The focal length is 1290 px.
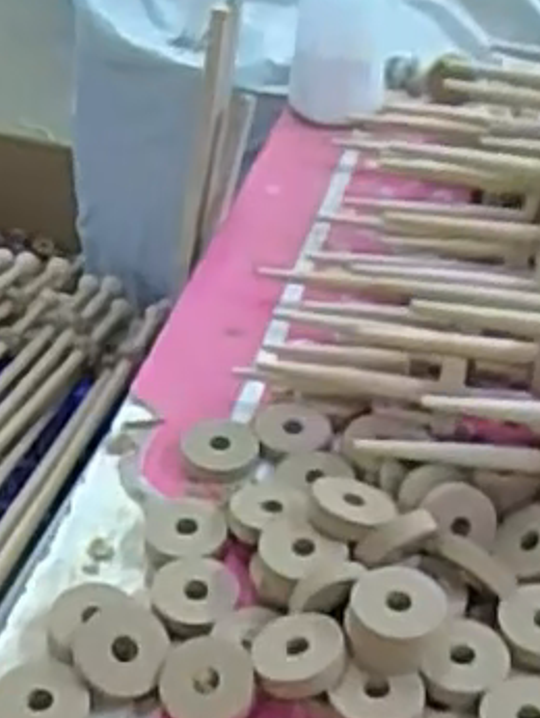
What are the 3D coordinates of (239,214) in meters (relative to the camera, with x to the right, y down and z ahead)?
(-0.018, -0.085, 0.764)

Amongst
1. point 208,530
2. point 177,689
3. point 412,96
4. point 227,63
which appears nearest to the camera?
point 177,689

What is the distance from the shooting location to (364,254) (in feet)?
2.271

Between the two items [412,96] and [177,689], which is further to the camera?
[412,96]

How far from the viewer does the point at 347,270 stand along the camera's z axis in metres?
0.680

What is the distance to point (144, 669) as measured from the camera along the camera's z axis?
47.9cm

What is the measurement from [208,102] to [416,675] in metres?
0.346

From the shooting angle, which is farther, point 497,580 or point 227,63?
point 227,63

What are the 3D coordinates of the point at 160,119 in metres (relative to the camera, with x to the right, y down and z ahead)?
(-0.080, -0.175, 0.950)

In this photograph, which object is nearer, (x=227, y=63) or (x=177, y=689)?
(x=177, y=689)

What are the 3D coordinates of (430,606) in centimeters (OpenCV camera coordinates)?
(5.9, 9.1, 47.2)

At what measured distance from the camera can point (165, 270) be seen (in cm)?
111.6

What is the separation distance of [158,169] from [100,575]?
1.736ft

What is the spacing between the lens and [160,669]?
18.86 inches

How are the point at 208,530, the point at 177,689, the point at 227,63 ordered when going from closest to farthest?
1. the point at 177,689
2. the point at 208,530
3. the point at 227,63

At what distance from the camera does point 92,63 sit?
0.968 metres

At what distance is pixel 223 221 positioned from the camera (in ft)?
2.474

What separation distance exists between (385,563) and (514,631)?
56mm

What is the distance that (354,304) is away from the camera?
65.0 centimetres

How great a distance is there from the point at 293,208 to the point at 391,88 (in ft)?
0.504

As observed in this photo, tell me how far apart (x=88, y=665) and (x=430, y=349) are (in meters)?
0.217

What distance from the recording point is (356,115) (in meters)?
0.846

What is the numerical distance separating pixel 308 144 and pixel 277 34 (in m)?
0.151
